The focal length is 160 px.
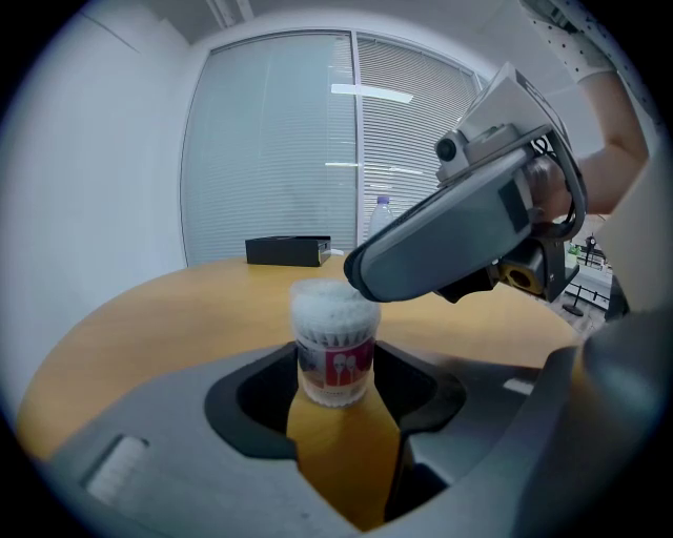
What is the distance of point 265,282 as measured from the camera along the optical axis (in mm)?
344

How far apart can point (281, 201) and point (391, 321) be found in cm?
81.4

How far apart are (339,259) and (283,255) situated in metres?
0.22

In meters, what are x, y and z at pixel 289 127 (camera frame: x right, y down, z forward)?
(-0.250, -0.765, 0.691)

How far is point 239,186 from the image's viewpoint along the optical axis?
74.8 centimetres

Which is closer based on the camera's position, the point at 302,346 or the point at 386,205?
the point at 302,346

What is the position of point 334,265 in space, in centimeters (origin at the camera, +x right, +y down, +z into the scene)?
(-0.1, -0.2, 50.2)

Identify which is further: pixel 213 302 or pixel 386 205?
pixel 386 205

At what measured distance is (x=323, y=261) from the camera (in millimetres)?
522

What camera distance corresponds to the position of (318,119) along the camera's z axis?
690 mm

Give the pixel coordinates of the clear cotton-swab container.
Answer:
(334, 352)

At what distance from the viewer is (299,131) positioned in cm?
70.3

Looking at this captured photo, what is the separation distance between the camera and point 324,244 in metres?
0.54

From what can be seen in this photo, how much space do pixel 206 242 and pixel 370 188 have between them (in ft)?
3.34

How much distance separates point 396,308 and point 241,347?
0.22 m

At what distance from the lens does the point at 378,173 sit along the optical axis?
2.616ft

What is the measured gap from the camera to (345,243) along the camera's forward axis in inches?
34.57

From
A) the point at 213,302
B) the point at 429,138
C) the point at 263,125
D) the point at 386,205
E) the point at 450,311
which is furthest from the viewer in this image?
the point at 429,138
